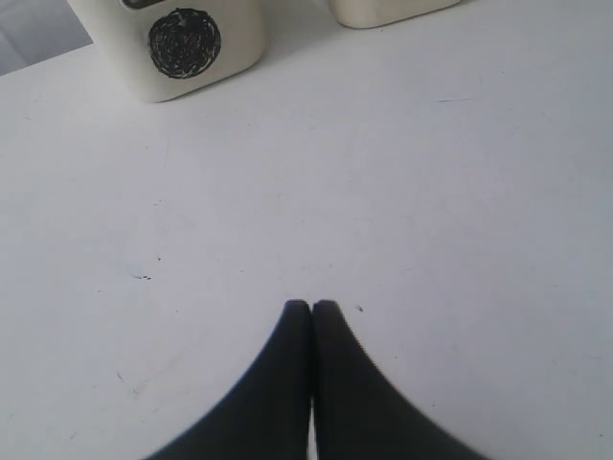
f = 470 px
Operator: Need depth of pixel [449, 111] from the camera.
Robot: 37.4 centimeters
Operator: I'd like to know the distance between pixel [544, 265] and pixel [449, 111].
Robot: 15.8 centimeters
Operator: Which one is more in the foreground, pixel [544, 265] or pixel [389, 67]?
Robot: pixel [544, 265]
